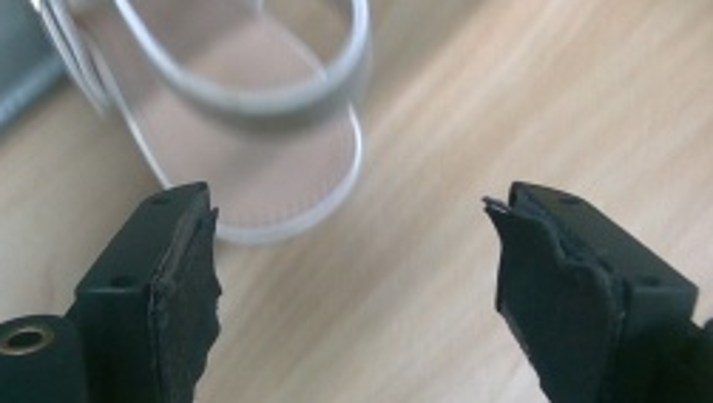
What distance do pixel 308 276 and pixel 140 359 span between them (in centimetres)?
13.1

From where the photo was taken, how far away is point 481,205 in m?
0.219

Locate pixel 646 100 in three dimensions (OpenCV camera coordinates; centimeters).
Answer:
(10.6, -3.6, 23.6)

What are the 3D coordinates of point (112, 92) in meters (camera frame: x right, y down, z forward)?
(-0.089, -0.039, 0.221)

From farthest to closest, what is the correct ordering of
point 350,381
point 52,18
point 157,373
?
point 52,18 → point 350,381 → point 157,373

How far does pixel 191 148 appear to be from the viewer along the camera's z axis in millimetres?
216

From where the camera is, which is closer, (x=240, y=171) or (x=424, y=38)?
(x=240, y=171)

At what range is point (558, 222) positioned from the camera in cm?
10.0

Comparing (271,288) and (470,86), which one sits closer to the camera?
(271,288)

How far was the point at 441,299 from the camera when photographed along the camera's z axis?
20.8 cm

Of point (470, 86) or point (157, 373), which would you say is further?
point (470, 86)

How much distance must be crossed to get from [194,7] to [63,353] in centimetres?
19.0

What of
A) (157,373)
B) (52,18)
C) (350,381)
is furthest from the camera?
(52,18)

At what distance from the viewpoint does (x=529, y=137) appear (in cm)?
22.8

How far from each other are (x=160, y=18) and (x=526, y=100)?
0.456 ft

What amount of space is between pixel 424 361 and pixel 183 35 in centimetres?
14.6

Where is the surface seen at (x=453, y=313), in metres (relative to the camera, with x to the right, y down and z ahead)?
(0.032, 0.038, 0.207)

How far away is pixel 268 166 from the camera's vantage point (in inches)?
8.57

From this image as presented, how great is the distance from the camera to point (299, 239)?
8.30 inches

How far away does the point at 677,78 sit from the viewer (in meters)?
0.239

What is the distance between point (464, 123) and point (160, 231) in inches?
6.11

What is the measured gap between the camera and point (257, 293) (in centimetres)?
20.4

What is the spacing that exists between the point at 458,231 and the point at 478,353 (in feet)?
0.138
